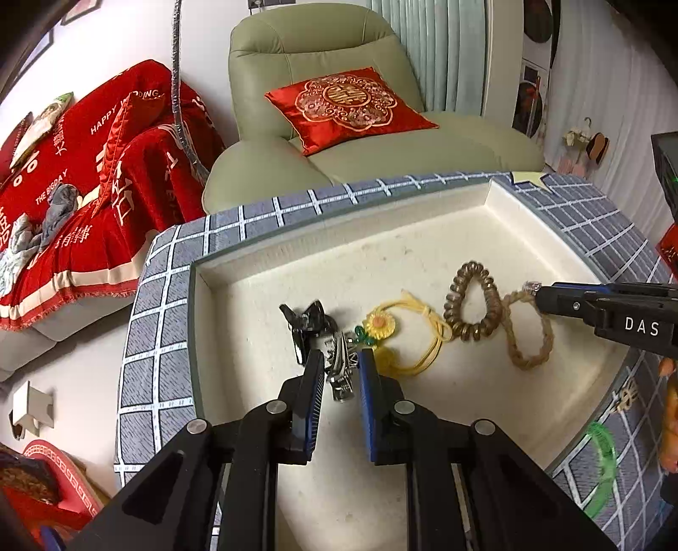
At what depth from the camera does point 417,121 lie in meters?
0.65

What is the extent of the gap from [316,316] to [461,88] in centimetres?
115.9

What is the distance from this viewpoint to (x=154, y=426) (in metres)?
0.12

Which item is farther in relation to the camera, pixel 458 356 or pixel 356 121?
pixel 356 121

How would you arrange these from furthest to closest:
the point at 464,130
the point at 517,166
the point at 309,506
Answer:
1. the point at 464,130
2. the point at 517,166
3. the point at 309,506

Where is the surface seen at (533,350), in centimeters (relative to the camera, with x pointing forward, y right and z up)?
(13.8, 12.8, -4.1)

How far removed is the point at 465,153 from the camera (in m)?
0.54

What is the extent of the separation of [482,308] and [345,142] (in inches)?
23.90

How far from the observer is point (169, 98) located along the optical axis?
689mm

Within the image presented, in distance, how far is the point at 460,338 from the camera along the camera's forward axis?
14.7 centimetres

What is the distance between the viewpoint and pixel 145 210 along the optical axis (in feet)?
1.67

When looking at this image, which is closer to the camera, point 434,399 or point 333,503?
point 333,503

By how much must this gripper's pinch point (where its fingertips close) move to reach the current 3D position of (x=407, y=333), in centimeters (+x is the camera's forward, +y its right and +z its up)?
(2.5, 4.0, 0.8)

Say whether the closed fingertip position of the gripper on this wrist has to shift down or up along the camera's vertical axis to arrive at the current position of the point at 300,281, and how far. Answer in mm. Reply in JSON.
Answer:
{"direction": "up", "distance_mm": 41}

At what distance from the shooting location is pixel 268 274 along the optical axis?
19.7cm

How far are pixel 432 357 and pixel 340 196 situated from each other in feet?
0.64

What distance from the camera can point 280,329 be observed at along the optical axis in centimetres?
16.5

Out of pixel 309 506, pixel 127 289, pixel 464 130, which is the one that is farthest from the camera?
pixel 464 130

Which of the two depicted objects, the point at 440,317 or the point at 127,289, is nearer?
the point at 440,317

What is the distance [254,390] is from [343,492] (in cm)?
7.6

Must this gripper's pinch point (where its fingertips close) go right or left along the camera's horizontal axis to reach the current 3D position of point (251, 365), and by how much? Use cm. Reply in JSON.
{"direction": "left", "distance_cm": 5.6}

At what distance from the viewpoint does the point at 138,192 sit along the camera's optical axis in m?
0.47

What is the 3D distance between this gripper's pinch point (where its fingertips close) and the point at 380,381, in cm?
3.8

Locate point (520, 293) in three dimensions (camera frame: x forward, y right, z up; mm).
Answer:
(161, 132, -3)

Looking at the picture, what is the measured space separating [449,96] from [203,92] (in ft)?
3.87

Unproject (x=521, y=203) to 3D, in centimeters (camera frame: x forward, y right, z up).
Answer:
(19.9, 17.3, 8.3)

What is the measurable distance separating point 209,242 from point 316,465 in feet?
0.71
